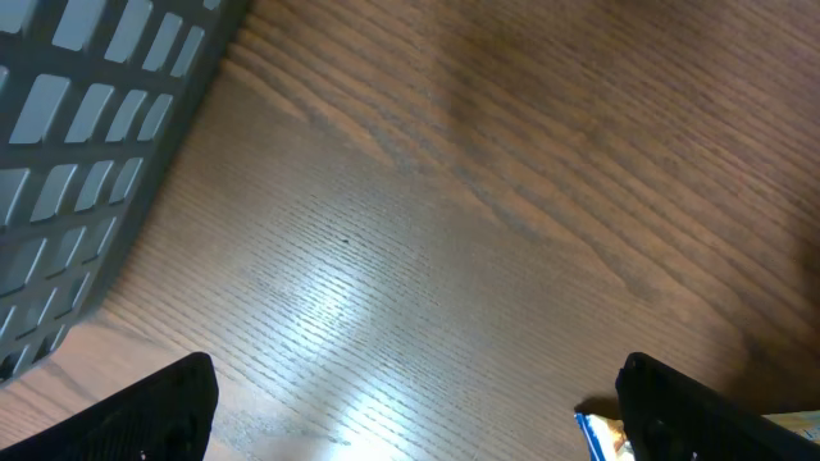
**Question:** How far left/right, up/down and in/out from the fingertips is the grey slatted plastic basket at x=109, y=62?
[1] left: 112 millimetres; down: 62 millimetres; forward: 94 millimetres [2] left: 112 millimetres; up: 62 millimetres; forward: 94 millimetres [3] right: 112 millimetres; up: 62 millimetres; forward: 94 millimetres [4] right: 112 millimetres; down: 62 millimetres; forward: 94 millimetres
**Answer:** [2] left: 112 millimetres; up: 62 millimetres; forward: 94 millimetres

